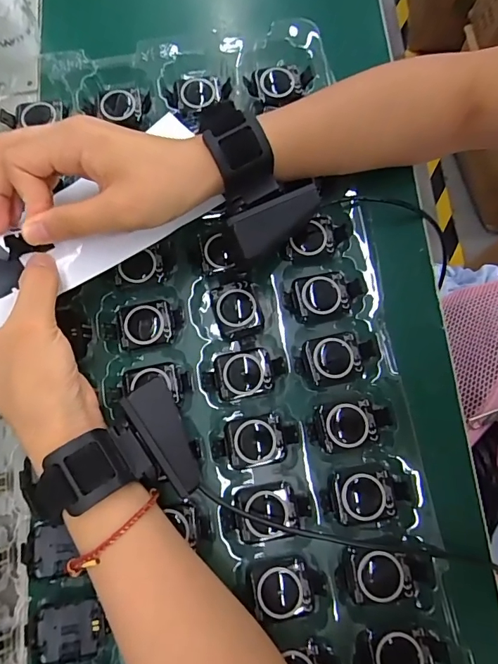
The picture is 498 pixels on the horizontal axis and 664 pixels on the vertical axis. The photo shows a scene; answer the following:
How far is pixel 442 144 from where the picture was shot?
323mm

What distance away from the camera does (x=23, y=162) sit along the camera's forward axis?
0.752 ft

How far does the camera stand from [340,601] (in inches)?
10.24

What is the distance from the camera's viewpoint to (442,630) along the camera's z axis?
0.257 metres

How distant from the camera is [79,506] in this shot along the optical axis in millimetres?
216

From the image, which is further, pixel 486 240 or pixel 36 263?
pixel 486 240

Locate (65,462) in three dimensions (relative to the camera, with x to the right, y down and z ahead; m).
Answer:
(-0.094, 0.067, 0.221)

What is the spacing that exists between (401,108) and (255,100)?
11.6 centimetres

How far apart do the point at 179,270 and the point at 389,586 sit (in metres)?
0.251

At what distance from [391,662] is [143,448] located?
0.195 meters

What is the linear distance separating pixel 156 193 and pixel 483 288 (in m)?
0.351

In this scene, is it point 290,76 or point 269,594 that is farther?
point 290,76

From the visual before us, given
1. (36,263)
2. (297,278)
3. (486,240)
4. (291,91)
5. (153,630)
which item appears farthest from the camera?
(486,240)

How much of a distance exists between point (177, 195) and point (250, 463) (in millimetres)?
175

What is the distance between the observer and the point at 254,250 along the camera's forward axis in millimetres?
278

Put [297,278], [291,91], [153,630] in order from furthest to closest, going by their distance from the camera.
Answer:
[291,91] → [297,278] → [153,630]

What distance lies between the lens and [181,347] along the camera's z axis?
0.296 m

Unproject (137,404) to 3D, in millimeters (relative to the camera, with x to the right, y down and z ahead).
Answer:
(-67, 43, 258)

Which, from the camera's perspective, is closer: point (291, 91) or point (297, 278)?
point (297, 278)

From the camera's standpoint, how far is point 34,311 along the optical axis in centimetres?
22.7

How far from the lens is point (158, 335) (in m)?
0.306

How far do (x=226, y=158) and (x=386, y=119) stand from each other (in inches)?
4.81

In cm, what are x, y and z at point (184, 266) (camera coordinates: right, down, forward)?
(-4.8, -4.9, 32.2)
